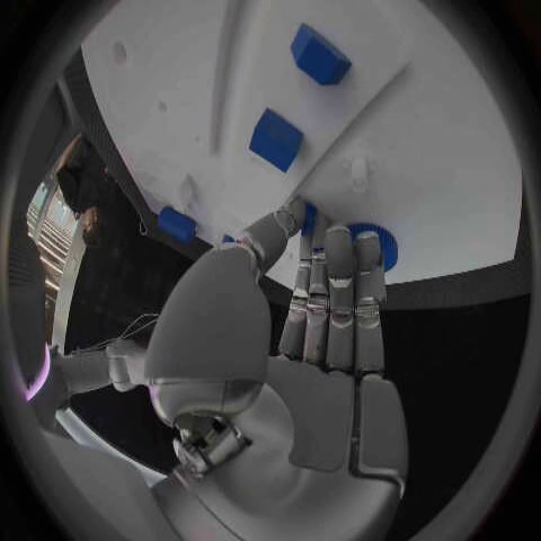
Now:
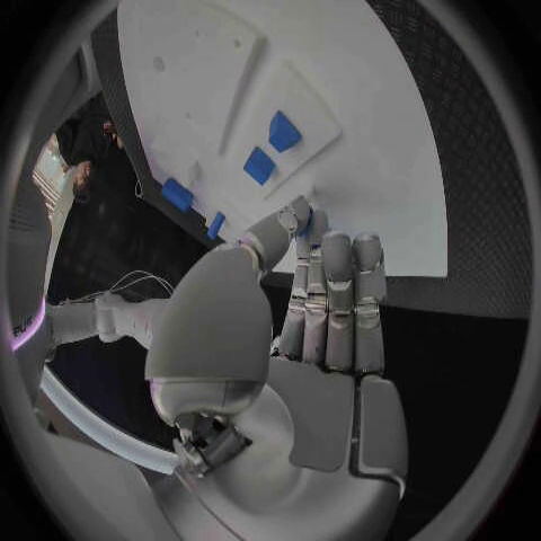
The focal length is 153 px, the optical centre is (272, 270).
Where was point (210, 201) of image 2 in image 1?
[215, 224]
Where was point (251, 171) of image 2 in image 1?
[264, 151]
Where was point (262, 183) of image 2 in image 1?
[284, 168]
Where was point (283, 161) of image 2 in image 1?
[317, 125]
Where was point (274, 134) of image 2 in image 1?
[304, 51]
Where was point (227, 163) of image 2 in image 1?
[226, 164]
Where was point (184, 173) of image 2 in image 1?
[176, 194]
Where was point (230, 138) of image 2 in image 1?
[224, 119]
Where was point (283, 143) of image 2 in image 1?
[325, 72]
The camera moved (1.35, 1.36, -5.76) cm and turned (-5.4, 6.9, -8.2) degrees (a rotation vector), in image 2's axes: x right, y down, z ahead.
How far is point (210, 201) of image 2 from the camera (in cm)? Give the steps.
Same point in image 1: (215, 224)
Lens distortion: too large to triangulate
Estimated depth ≈ 25.4 cm
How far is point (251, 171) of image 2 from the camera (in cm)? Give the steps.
Same point in image 1: (264, 151)
Lens distortion: too large to triangulate
Estimated depth ≈ 11.5 cm
